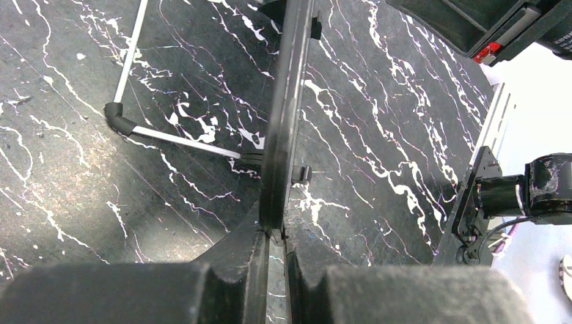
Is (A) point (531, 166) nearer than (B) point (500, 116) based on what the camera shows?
Yes

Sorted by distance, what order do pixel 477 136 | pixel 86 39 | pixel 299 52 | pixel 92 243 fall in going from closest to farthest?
pixel 299 52
pixel 92 243
pixel 86 39
pixel 477 136

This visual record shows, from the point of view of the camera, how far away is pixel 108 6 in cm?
23.3

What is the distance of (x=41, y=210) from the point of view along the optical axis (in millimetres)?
188

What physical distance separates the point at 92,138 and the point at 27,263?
8.5 centimetres

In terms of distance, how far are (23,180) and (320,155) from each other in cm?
24.1

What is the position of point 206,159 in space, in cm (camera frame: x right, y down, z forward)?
(-6.4, -0.2, 25.6)

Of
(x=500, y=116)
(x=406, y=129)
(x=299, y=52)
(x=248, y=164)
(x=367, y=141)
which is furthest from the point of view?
(x=500, y=116)

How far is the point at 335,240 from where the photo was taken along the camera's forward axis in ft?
1.053

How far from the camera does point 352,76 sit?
38.2cm

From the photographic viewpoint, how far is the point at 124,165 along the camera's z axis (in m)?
0.219

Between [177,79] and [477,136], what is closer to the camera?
[177,79]

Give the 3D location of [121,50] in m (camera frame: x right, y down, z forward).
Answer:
(-0.122, -0.083, 0.232)

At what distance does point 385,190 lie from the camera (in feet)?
1.248

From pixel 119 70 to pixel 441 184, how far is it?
427 mm

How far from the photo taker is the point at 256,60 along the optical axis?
11.96 inches

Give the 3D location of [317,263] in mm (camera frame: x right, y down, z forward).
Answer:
(8, 24, 76)

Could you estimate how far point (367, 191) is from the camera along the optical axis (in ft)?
1.188

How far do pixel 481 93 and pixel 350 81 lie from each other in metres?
0.361

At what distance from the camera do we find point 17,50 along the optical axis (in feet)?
0.641

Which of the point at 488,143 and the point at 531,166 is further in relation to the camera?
the point at 488,143

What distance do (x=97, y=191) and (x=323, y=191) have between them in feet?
0.658

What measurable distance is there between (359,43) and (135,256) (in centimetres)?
34.6
